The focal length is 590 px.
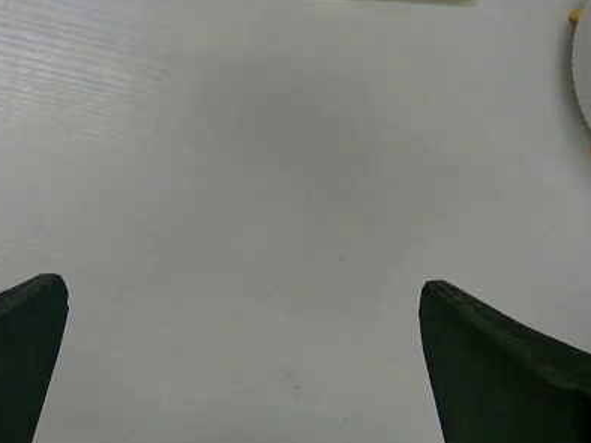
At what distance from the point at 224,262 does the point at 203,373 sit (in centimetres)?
5.7

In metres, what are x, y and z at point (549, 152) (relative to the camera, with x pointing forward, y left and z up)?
(0.379, -0.160, 0.044)

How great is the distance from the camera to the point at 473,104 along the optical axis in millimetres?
361

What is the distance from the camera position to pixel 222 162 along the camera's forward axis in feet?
1.001

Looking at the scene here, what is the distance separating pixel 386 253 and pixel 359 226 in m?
0.023

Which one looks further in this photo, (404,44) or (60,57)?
(404,44)

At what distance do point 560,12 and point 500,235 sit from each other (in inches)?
6.01

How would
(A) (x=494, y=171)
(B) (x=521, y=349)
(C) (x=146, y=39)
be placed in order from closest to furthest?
1. (B) (x=521, y=349)
2. (C) (x=146, y=39)
3. (A) (x=494, y=171)

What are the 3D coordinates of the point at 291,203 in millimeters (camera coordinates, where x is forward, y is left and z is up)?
(317, 2, 10)

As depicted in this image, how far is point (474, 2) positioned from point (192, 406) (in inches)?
11.34

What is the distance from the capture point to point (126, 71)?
0.951 feet

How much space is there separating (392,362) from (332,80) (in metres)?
0.162

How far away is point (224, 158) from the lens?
12.03 inches

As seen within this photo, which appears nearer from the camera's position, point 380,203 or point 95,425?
point 95,425

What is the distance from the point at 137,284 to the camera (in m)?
0.287

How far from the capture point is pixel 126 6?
291 mm

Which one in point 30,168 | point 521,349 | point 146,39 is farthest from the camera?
point 146,39

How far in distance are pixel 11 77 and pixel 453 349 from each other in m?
0.242

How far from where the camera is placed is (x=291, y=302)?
0.315 metres

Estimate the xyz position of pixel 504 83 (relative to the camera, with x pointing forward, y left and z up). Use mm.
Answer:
(369, -129, 85)

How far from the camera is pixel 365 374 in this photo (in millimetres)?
328

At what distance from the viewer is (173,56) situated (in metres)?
0.298
